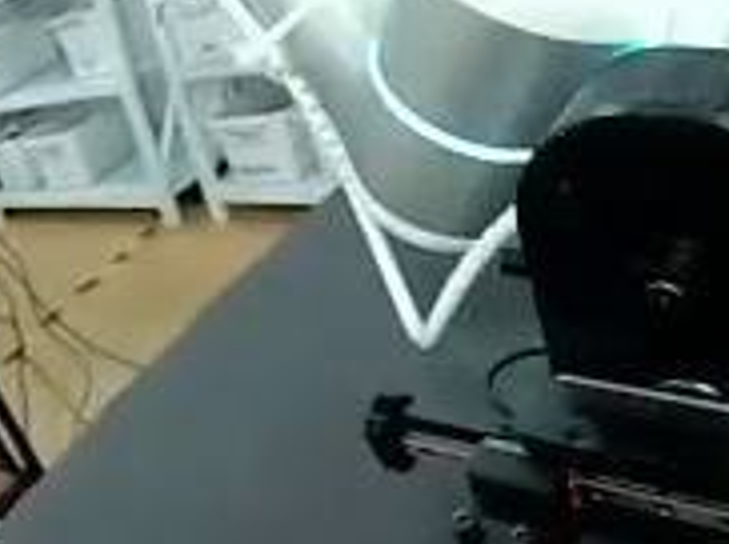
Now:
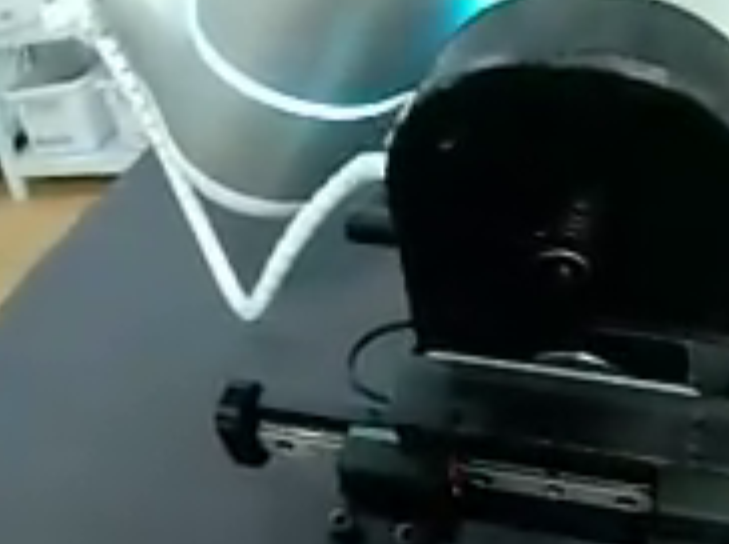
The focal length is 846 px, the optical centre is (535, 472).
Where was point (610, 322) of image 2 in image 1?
[724, 355]
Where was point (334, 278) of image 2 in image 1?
[503, 311]
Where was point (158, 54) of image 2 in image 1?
[342, 93]
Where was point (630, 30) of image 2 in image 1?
[724, 83]
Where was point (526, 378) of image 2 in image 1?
[643, 402]
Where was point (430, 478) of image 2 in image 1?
[548, 487]
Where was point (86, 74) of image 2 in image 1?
[287, 107]
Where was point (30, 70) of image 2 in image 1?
[235, 100]
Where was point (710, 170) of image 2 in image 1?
out of view
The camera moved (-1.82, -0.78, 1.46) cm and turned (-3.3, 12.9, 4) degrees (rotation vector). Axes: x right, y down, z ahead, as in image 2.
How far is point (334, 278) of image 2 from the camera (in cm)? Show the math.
In image 1: (503, 311)
Lens distortion: too large to triangulate
Depth by eye: about 50.2 cm
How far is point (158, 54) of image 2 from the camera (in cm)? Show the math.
In image 1: (342, 93)
Lens distortion: too large to triangulate
Depth by eye: about 29.6 cm
